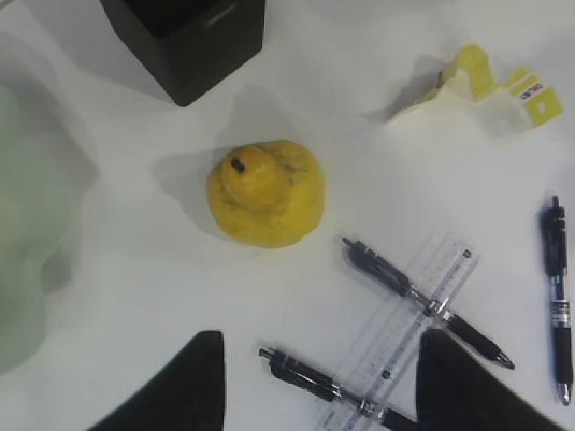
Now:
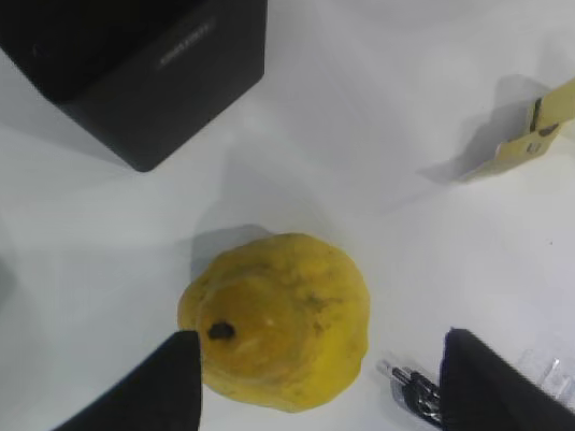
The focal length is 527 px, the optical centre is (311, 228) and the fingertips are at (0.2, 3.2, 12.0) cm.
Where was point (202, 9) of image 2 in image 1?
out of view
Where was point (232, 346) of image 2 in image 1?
[242, 175]
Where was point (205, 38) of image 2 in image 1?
[232, 13]
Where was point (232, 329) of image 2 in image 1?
[243, 166]
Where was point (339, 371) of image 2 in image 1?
[304, 216]
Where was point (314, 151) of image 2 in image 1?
[294, 97]
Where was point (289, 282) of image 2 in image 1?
[275, 154]
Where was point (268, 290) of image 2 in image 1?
[263, 153]
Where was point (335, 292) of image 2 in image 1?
[303, 166]
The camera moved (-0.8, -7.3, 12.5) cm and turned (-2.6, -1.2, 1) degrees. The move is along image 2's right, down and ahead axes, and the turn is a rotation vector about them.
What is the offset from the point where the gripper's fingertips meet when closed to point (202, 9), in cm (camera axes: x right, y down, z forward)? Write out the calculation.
In image 1: out of view, so can't triangulate
Depth ~ 14.0 cm
Right of the camera = (x - centre x) * depth / focal length = (202 - 311) * 14.0 / 527 = -2.9 cm
Down from the camera = (y - centre y) * depth / focal length = (9 - 228) * 14.0 / 527 = -5.8 cm
From the fingertips = (right, down, depth) - fingertips = (-2.9, -5.8, 14.0) - (0.2, 3.2, 12.0) = (-3.1, -9.0, 2.0) cm
Between the fingers? no
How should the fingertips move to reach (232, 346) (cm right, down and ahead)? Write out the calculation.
In image 1: (242, 175)
Lens distortion: small
With the camera's turn undone = (242, 175) rotated by (2.6, 1.2, -1) degrees = (252, 152)
Disparity in y = 152 - 346 = -194 px
Pixels from centre = 152 - 228 = -76 px
Depth = (focal length * move down - pixels from centre * move ahead) / disparity = (527 * (-7.3) - (-76) * 12.5) / (-194) = (-3847.1 - (-950)) / (-194) = -2897.1 / (-194) = 14.9 cm
Right of the camera = (x - centre x) * depth / focal length = (232 - 311) * 14.9 / 527 = -2.2 cm
Down from the camera = (y - centre y) * depth / focal length = (346 - 228) * 14.9 / 527 = 3.3 cm
From the fingertips = (right, down, depth) - fingertips = (-2.2, 3.3, 14.9) - (0.2, 3.2, 12.0) = (-2.4, 0.1, 2.9) cm
Between the fingers? no
